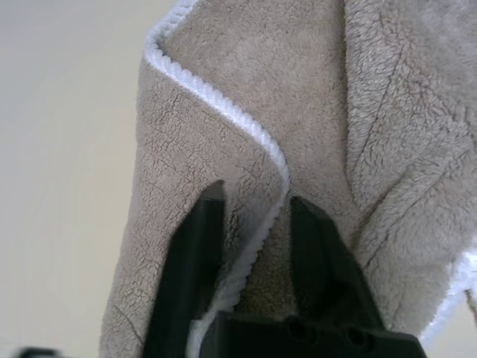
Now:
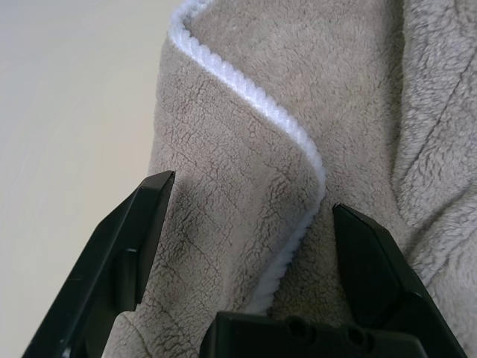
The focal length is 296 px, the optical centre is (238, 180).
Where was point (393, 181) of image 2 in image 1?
[347, 172]
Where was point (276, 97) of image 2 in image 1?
[244, 103]
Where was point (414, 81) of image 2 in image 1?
[354, 83]
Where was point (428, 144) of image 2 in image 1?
[370, 138]
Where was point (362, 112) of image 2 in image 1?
[319, 113]
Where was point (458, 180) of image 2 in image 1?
[398, 167]
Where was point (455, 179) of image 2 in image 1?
[396, 166]
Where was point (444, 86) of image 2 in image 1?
[377, 88]
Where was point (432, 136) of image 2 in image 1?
[373, 130]
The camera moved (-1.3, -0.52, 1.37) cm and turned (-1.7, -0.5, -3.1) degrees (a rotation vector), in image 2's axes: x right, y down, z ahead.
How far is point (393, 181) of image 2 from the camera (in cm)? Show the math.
Match in image 1: (347, 172)
Lens distortion: small
Corrected for the turn = (347, 172) rotated by (1.7, 0.5, 3.1) degrees = (351, 169)
Disparity in x = 351 - 393 = -42 px
Pixels from centre = 351 - 238 = 113 px
Depth = (focal length · move right - pixels from centre · move ahead) / disparity = (296 · (-1.3) - 113 · 1.37) / (-42) = (-384.8 - 154.81) / (-42) = -539.61 / (-42) = 12.8 cm
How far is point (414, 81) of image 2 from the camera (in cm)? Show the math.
Match in image 1: (354, 83)
Lens distortion: small
Corrected for the turn = (354, 83) rotated by (1.7, 0.5, 3.1) degrees = (364, 79)
Disparity in x = 364 - 414 = -50 px
Pixels from centre = 364 - 238 = 126 px
Depth = (focal length · move right - pixels from centre · move ahead) / disparity = (296 · (-1.3) - 126 · 1.37) / (-50) = (-384.8 - 172.62) / (-50) = -557.42 / (-50) = 11.1 cm
